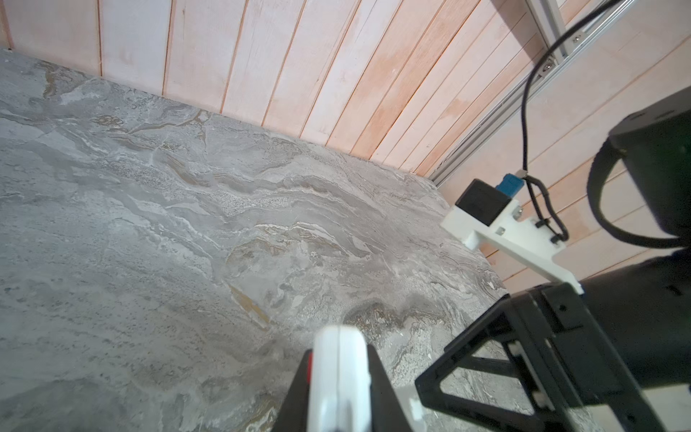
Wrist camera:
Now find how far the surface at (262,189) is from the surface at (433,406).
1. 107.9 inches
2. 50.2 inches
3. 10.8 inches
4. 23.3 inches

3. 10.8 inches

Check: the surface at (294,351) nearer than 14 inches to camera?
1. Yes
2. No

1. Yes

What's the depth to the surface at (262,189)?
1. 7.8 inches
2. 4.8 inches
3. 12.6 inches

3. 12.6 inches

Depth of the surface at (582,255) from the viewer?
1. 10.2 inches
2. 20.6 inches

2. 20.6 inches

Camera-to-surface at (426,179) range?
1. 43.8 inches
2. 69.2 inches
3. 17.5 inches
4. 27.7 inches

4. 27.7 inches

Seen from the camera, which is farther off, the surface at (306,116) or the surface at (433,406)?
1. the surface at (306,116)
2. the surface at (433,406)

1. the surface at (306,116)

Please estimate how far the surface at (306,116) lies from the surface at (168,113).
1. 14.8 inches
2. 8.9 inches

2. 8.9 inches

